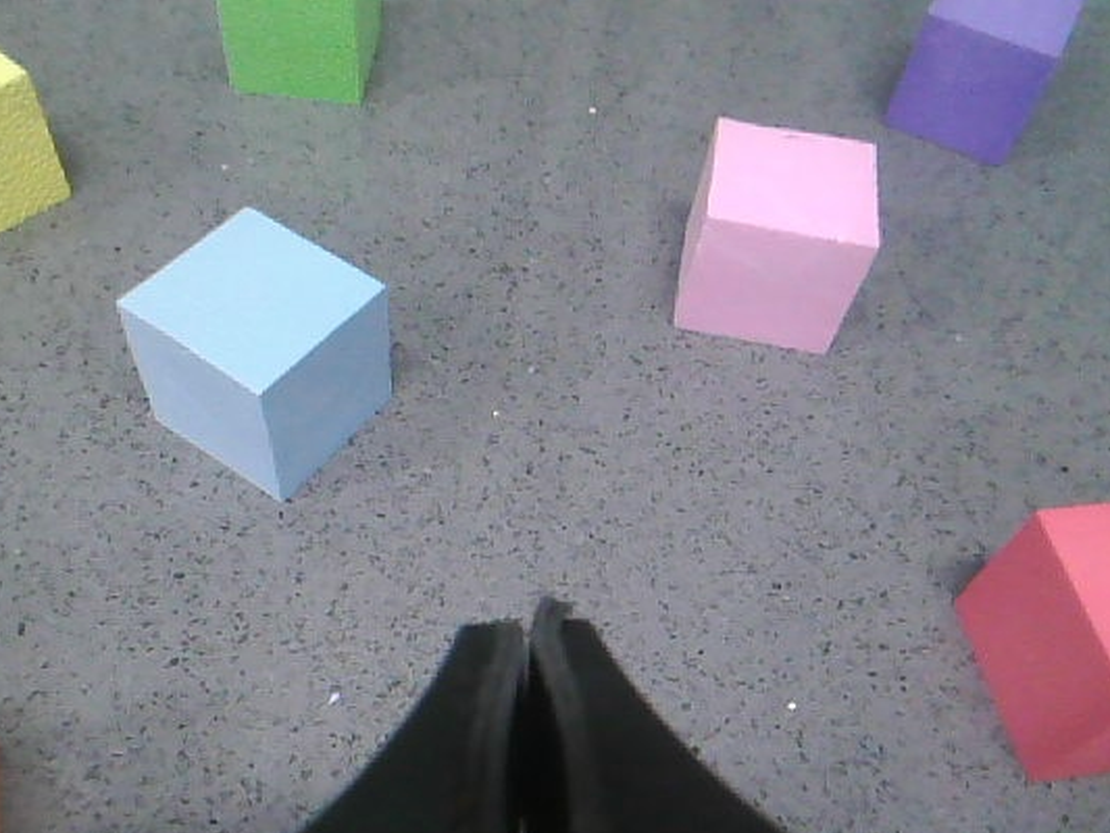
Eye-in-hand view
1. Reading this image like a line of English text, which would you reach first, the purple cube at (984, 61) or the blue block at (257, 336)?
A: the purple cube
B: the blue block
B
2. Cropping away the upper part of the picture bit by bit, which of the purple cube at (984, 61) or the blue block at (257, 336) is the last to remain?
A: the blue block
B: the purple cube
A
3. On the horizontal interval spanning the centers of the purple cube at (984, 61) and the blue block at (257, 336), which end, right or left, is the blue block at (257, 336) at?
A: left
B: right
A
